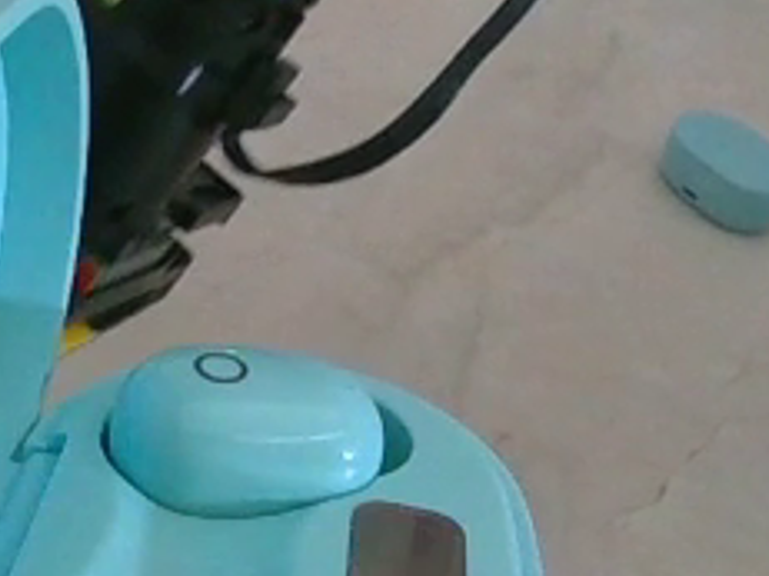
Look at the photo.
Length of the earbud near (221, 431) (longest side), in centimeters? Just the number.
2.1
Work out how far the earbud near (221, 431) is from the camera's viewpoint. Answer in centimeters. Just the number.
9.5
